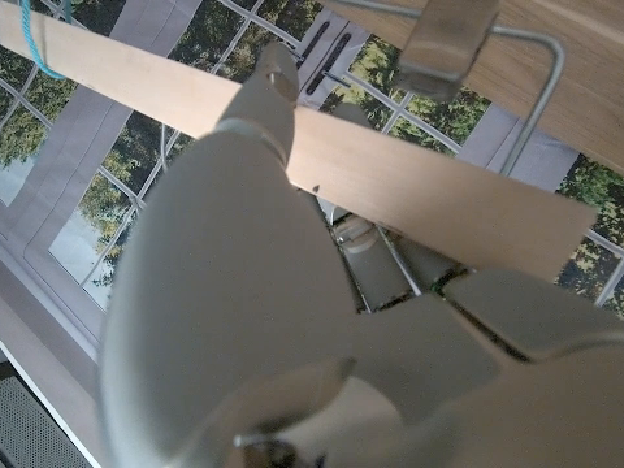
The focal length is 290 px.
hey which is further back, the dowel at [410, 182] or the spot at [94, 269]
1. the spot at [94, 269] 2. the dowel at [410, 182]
1
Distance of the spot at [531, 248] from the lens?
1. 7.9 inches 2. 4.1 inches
2
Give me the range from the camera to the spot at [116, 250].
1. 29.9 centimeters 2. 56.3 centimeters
2
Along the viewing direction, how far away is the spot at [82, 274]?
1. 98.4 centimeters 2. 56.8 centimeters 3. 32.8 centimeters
2
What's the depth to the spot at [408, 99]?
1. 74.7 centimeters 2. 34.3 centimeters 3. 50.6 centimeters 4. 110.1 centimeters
3
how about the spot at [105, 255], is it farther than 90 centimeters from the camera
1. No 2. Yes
1
